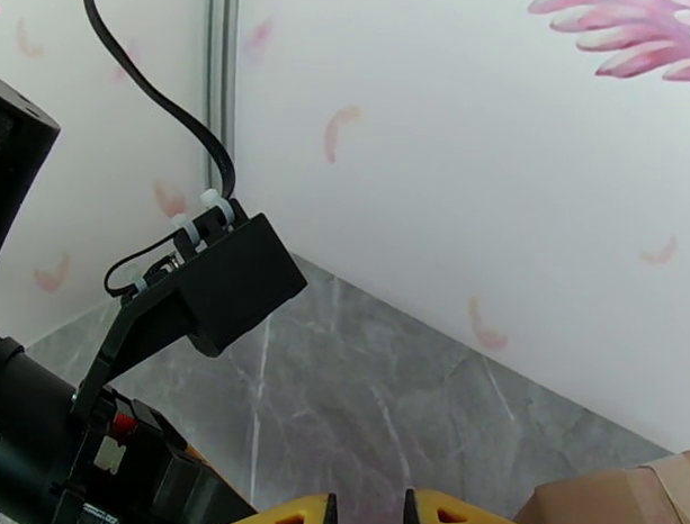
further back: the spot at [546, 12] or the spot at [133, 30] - the spot at [133, 30]
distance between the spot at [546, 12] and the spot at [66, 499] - 42.5 cm
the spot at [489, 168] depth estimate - 41.5 cm
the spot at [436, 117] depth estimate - 43.0 cm
